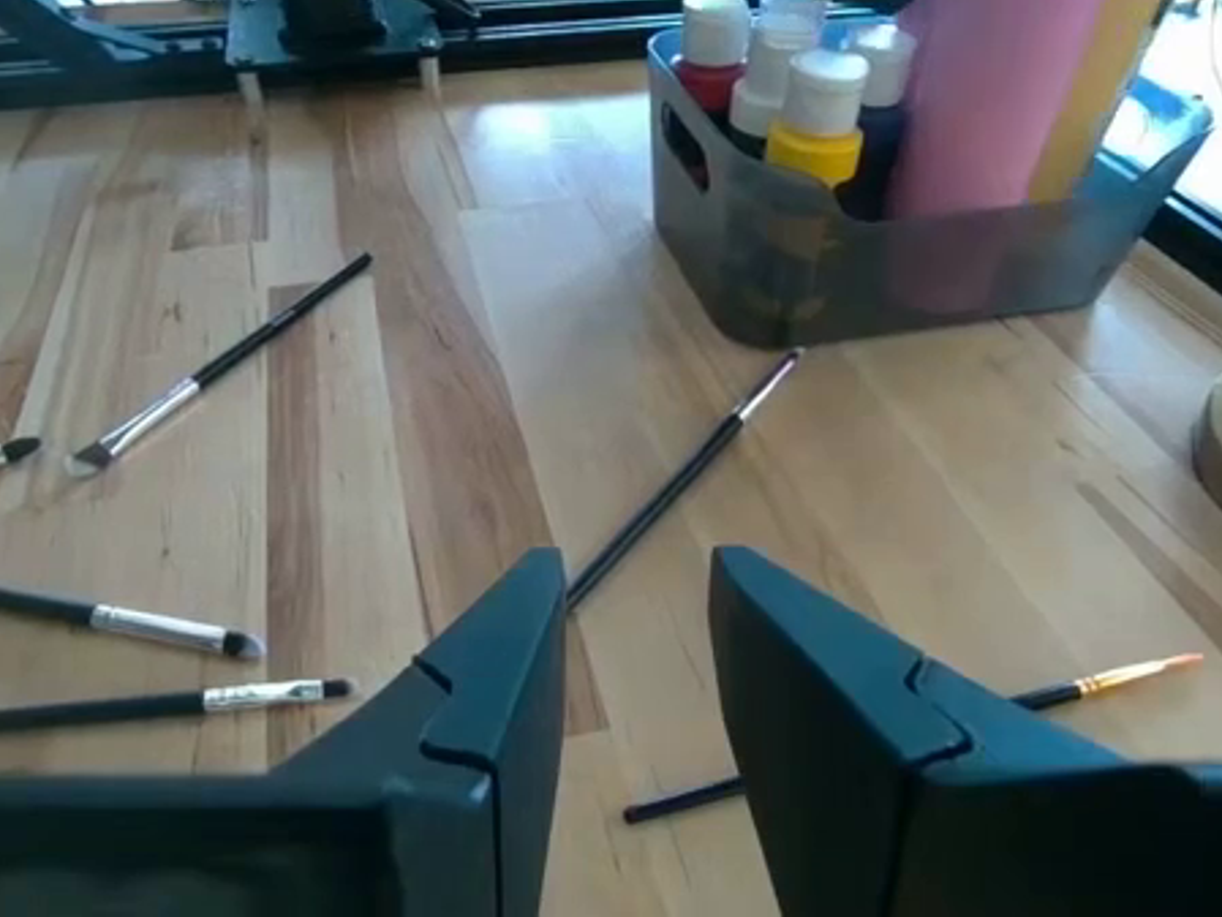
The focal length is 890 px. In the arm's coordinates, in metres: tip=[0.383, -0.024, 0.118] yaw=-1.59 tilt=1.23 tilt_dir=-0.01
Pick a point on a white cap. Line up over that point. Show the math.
White cap: pixel (717, 9)
Going straight down, the gripper lands: below the image
Error right in the image ≈ 0.045 m
Error up in the image ≈ 0.295 m
Image right, in the arm's axes = (cos(yaw), sin(yaw)) = (cos(-1.59), sin(-1.59)) = (-0.019, -1.000)
Image up, in the arm's axes = (-sin(yaw), cos(yaw)) = (1.000, -0.019)
Move = error right × image right + error up × image up = 0.045 × (-0.019, -1.000) + 0.295 × (1.000, -0.019) = (0.294, -0.051) m
New position = tip + move = (0.383, -0.024) + (0.294, -0.051) = (0.677, -0.075) m
Length of the move = √(0.294² + (-0.051)²) = 0.298 m
Lined up before the move (within 0.02 m)? 0.298 ≥ 0.02, so no
